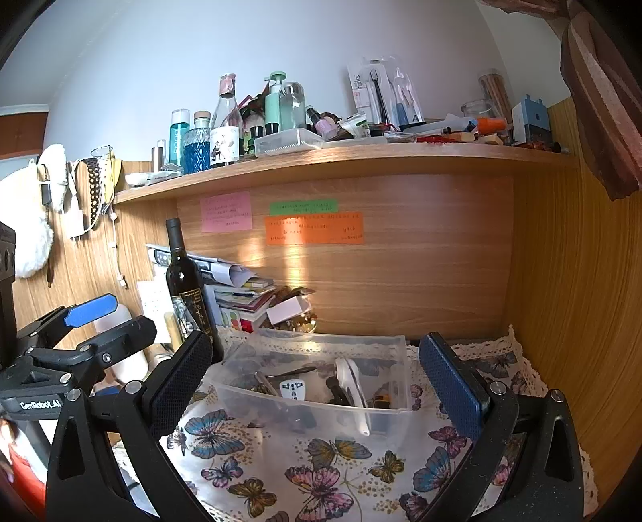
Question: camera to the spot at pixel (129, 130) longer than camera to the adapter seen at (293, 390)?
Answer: Yes

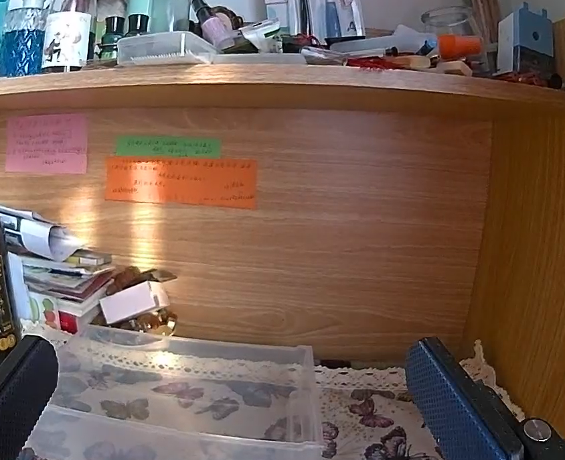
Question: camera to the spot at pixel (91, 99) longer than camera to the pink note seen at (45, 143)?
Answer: No

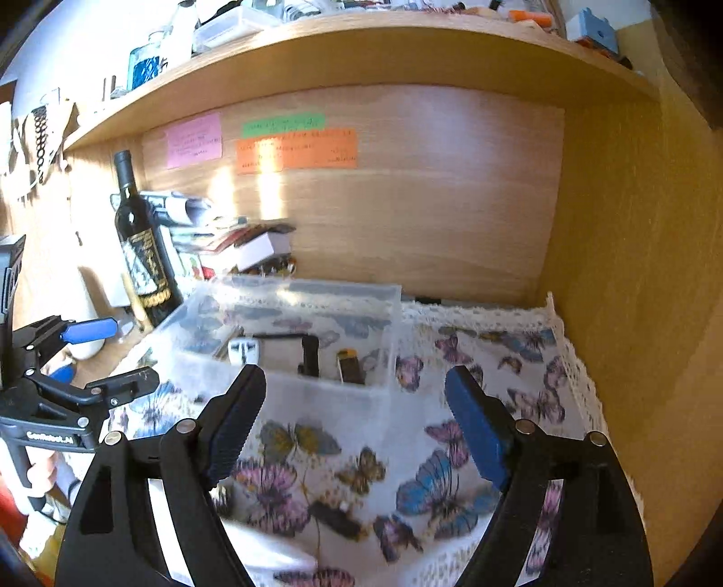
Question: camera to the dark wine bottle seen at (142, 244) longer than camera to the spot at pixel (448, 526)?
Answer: Yes

